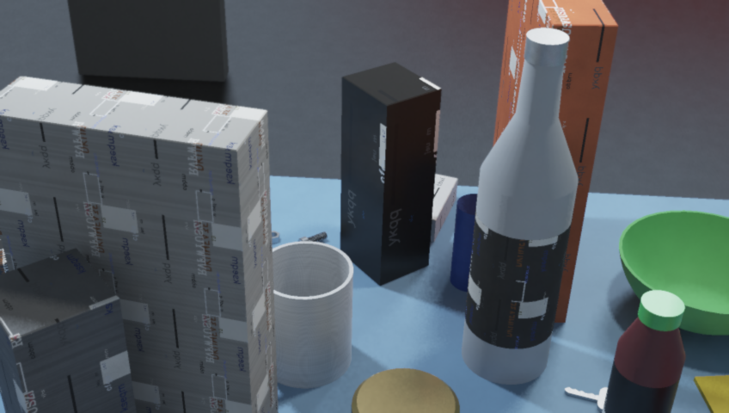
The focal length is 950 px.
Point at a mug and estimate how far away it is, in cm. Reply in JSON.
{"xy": [313, 319], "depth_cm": 75.9}
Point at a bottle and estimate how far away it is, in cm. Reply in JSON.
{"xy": [522, 226], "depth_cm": 72.1}
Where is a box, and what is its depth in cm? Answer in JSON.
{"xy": [388, 169], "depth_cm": 85.0}
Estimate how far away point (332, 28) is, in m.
3.75
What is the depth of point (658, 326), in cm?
66.6
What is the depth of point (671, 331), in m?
0.67
